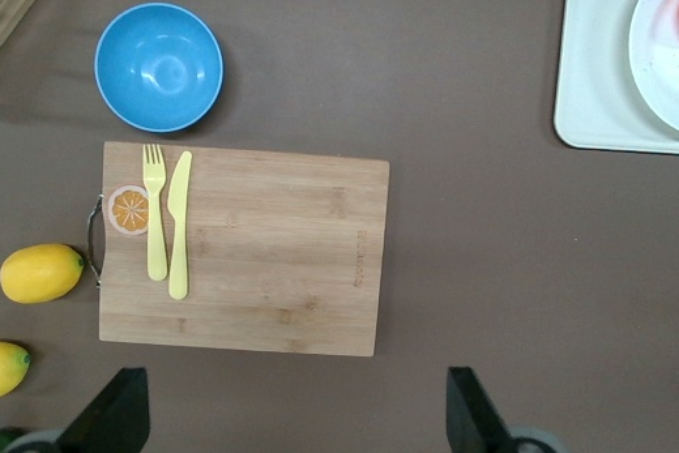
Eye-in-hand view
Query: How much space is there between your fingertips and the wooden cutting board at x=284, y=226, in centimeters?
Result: It measures 42.8 cm.
